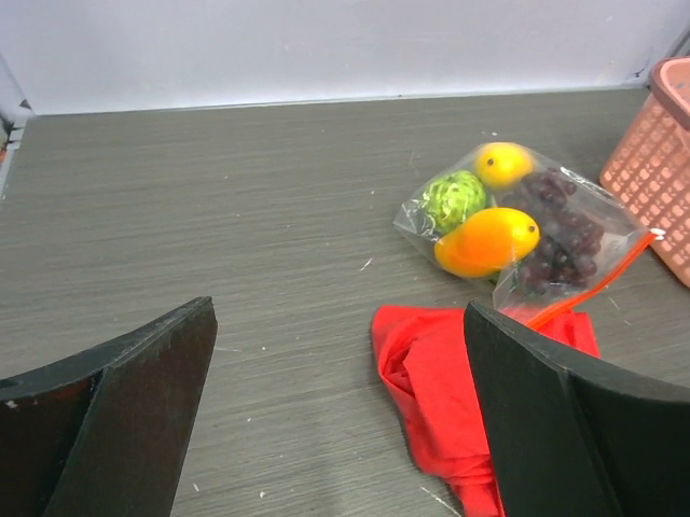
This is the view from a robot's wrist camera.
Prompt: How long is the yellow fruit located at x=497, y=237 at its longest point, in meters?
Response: 0.113 m.

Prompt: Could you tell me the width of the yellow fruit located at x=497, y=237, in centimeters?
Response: 6.4 cm.

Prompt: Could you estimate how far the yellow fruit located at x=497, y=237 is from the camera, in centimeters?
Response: 43.1 cm.

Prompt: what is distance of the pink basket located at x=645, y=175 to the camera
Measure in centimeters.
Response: 55.4 cm.

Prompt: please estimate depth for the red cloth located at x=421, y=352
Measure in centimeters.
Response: 38.2 cm.

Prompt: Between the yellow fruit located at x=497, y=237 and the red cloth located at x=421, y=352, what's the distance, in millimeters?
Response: 146 mm.

